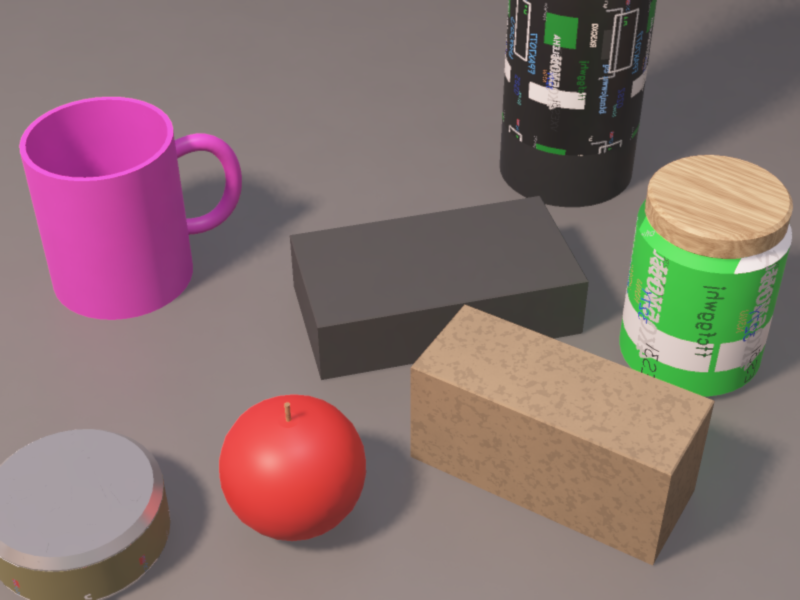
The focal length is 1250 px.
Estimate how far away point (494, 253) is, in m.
0.704
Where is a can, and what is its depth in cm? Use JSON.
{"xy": [80, 516], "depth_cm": 56.9}
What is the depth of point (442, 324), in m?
0.679
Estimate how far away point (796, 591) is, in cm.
57.8
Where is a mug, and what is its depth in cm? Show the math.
Pixel: (122, 216)
Endpoints: (114, 97), (165, 305)
Span in pixels = √((165 - 114)² + (305 - 97)²) = 214 px
True span ≈ 12.3 cm
Distance = focal length × true span / span in pixels = 1250 × 12.3 / 214 = 71.8 cm
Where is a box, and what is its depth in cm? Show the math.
Pixel: (428, 278)
Endpoints: (300, 308), (575, 259)
Span in pixels = √((575 - 300)² + (308 - 259)²) = 279 px
True span ≈ 15.7 cm
Distance = focal length × true span / span in pixels = 1250 × 15.7 / 279 = 70.3 cm
